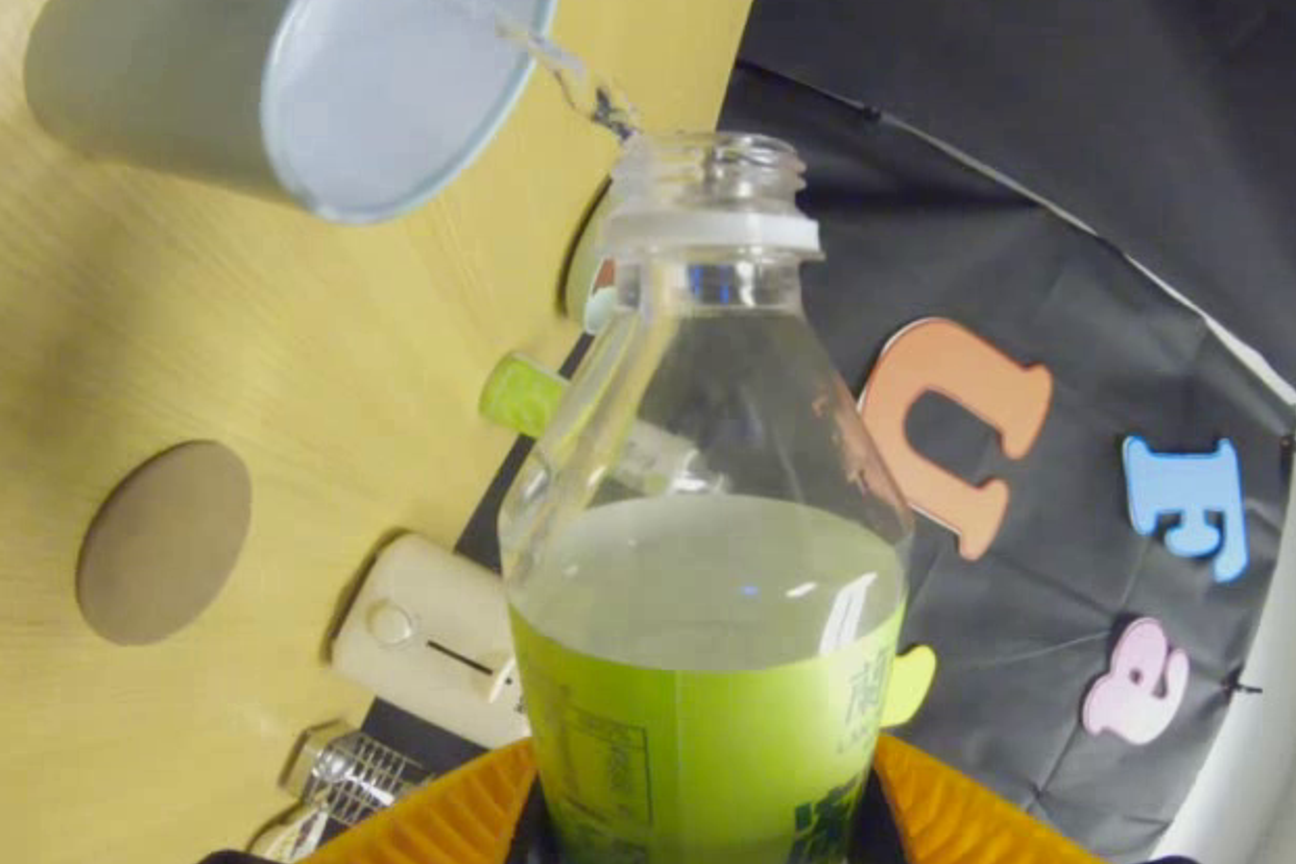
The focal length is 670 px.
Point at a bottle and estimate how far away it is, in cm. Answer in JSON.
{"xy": [708, 591], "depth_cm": 8.1}
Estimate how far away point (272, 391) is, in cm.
26.8
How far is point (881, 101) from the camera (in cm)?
87.3
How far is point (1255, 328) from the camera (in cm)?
100.8
